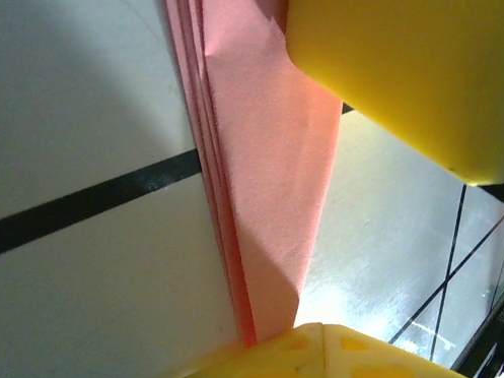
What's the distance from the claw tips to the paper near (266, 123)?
5.4 cm.
